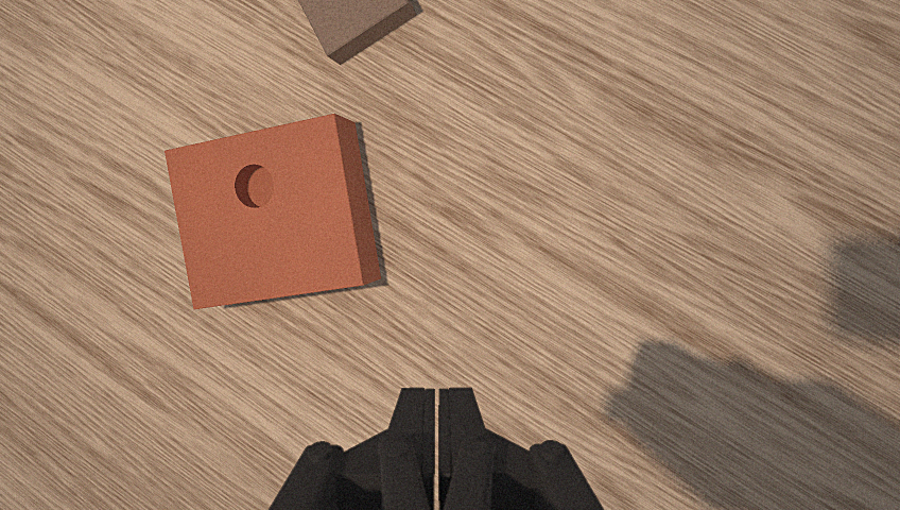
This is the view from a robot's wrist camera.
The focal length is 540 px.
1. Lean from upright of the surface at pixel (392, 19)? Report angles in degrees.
1
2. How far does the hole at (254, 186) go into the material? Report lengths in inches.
0.6
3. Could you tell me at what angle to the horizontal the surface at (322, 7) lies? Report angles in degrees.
0
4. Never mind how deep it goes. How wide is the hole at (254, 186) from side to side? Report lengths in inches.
1.2
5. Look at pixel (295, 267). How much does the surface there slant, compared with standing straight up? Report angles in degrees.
90
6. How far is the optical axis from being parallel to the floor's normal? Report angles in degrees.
12
